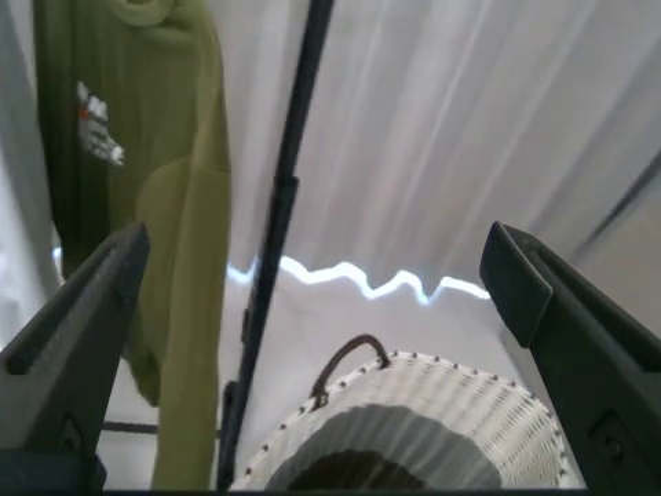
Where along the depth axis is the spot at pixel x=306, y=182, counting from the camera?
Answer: 126cm
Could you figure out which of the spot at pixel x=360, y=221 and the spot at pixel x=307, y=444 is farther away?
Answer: the spot at pixel x=360, y=221
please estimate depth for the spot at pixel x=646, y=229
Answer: 117cm
